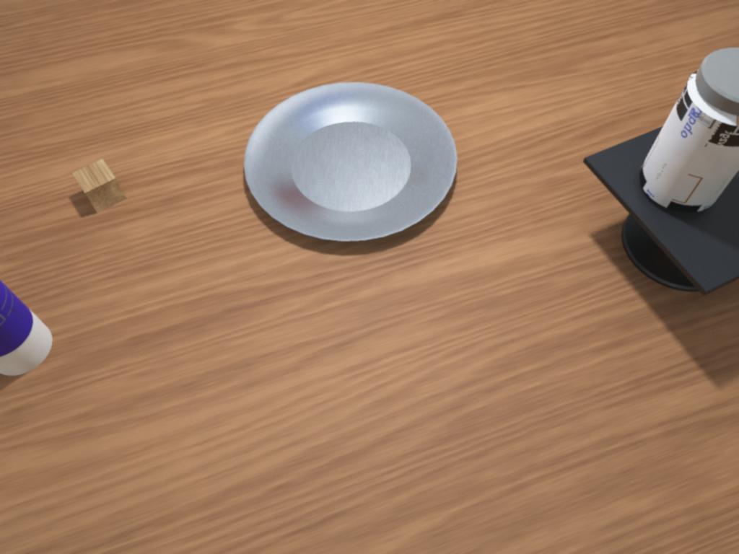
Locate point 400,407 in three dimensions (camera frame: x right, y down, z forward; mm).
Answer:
(29, 122, 569)

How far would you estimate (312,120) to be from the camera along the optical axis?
0.758 meters

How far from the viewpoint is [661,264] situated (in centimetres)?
64.1

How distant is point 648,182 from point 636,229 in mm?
119

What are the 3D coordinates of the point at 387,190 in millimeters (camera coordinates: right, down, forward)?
(21, -100, 703)

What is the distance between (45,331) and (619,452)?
0.554m

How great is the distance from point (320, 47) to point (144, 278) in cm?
41.2

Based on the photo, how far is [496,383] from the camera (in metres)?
0.581

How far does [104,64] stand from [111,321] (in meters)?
0.406

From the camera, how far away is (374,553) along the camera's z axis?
50.3 centimetres

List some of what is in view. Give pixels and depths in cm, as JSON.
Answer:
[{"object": "plate", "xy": [350, 161], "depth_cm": 72.7}]

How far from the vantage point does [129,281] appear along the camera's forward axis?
64.5 cm

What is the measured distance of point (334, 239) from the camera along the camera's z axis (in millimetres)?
646

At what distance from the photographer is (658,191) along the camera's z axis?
550 mm

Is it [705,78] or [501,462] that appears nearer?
[705,78]

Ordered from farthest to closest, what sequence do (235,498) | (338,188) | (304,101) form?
(304,101) → (338,188) → (235,498)

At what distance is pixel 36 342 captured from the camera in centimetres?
58.0

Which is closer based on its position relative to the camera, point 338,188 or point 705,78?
point 705,78
